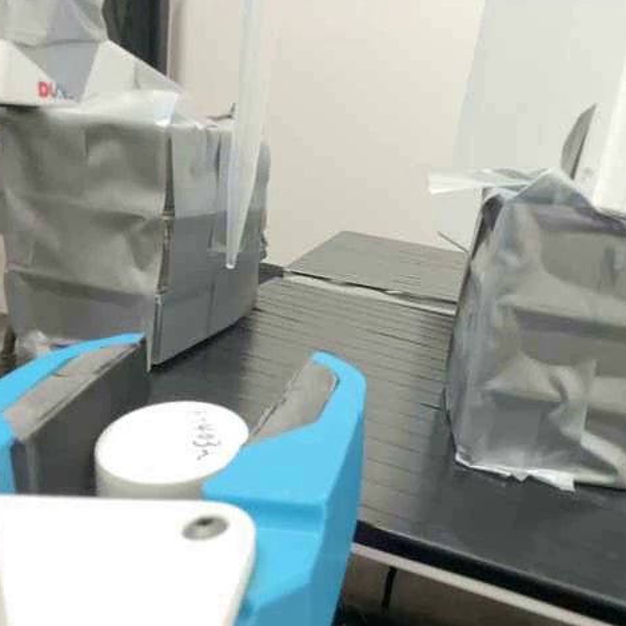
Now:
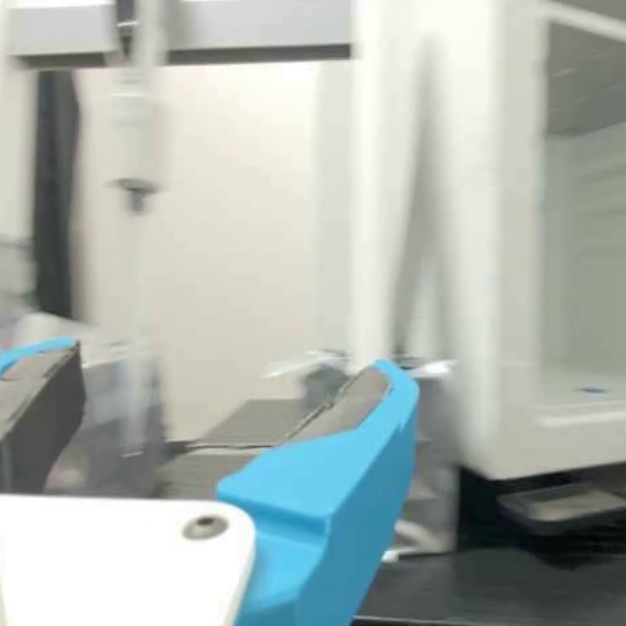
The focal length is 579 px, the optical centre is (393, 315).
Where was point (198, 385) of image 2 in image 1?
[282, 205]
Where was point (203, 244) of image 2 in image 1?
[307, 38]
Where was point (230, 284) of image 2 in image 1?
[331, 94]
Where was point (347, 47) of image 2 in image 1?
out of view
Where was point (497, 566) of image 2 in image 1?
out of view
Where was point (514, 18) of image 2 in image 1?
out of view
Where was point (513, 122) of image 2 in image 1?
out of view
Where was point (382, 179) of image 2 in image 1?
out of view
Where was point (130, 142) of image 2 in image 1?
out of view
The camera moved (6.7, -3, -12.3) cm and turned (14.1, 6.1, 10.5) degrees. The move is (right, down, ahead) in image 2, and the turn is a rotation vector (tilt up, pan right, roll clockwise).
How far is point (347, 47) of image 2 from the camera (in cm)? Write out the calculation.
Same point in image 1: out of view, so can't triangulate
Depth: about 38.6 cm
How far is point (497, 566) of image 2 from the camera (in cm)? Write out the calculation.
Same point in image 1: out of view, so can't triangulate
Depth: about 34.1 cm
